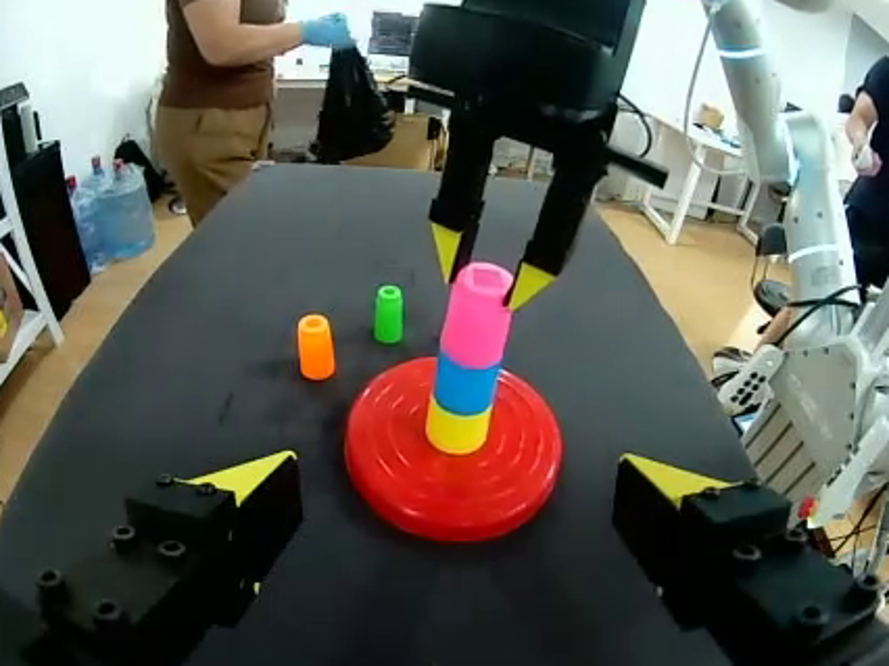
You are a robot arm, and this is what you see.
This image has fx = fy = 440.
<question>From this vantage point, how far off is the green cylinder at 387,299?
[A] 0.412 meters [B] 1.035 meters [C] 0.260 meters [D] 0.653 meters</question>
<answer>[A]</answer>
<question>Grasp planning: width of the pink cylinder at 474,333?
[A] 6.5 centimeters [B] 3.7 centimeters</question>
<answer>[B]</answer>
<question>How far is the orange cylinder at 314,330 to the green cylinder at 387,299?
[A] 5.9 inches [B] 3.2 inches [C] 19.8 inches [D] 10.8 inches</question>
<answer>[B]</answer>
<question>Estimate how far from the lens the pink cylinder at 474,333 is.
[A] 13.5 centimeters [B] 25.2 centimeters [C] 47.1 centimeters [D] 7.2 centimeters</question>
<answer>[B]</answer>
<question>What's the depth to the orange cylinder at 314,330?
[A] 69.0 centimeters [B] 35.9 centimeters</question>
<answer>[B]</answer>
